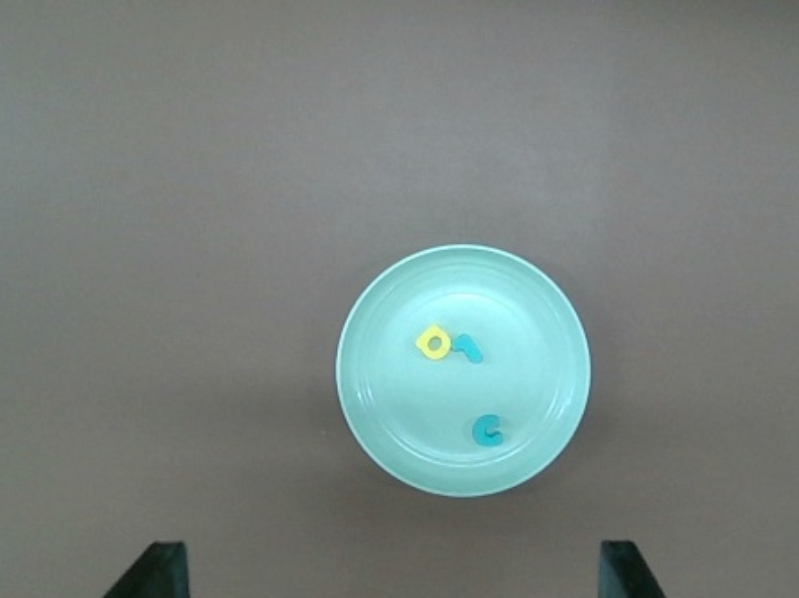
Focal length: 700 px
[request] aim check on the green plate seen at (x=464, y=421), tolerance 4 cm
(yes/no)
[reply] No.
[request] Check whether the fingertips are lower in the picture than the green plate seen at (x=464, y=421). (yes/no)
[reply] Yes.
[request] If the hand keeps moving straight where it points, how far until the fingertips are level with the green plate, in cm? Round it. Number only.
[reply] 39
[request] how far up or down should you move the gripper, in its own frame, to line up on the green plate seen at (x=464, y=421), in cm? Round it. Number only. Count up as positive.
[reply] -8
